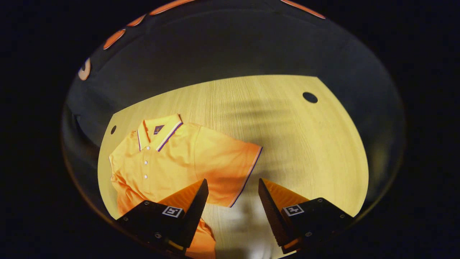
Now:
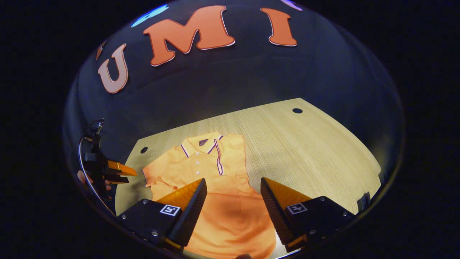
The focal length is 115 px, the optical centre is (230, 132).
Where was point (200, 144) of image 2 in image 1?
[155, 131]
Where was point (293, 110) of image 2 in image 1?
[304, 94]
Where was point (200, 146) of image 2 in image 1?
[154, 136]
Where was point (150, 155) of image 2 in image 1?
[117, 137]
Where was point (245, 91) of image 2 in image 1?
[232, 53]
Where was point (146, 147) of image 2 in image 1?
[115, 126]
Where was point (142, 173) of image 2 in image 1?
[109, 162]
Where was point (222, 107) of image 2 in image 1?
[196, 74]
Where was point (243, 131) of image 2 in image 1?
[212, 119]
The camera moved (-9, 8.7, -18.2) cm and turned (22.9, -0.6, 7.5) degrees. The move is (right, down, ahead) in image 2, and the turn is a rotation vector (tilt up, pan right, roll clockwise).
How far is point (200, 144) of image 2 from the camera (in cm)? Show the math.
In image 1: (155, 131)
Lens distortion: too large to triangulate
Depth by eye ≈ 43.4 cm
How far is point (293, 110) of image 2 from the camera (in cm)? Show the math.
In image 1: (304, 94)
Lens distortion: too large to triangulate
Depth by eye ≈ 51.6 cm
